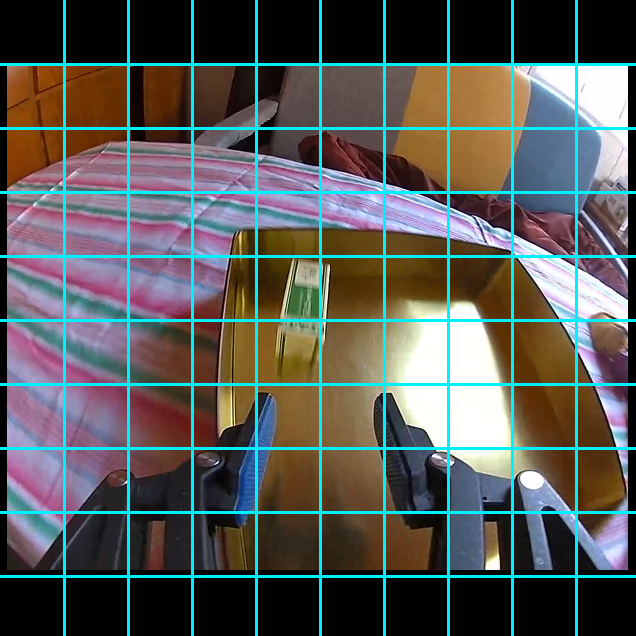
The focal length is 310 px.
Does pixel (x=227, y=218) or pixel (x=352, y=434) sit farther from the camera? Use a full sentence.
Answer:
Of pixel (x=227, y=218) and pixel (x=352, y=434), the camera is farther from pixel (x=227, y=218).
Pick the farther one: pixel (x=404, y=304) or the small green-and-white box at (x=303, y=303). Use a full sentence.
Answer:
Of pixel (x=404, y=304) and the small green-and-white box at (x=303, y=303), the one sitting further away is pixel (x=404, y=304).
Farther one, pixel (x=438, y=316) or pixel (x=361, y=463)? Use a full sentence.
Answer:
Of pixel (x=438, y=316) and pixel (x=361, y=463), the more distant from the viewpoint is pixel (x=438, y=316).
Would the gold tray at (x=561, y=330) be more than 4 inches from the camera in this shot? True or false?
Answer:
true
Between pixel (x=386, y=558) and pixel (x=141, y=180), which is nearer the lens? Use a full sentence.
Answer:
In this photo, of pixel (x=141, y=180) and pixel (x=386, y=558), the one closer to the camera is pixel (x=386, y=558).
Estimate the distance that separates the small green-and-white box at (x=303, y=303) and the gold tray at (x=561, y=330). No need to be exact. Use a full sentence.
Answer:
A string stretched from the small green-and-white box at (x=303, y=303) to the gold tray at (x=561, y=330) would measure 9 inches.
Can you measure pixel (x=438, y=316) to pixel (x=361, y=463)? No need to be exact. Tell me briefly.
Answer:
Between pixel (x=438, y=316) and pixel (x=361, y=463), the distance is 6 inches.
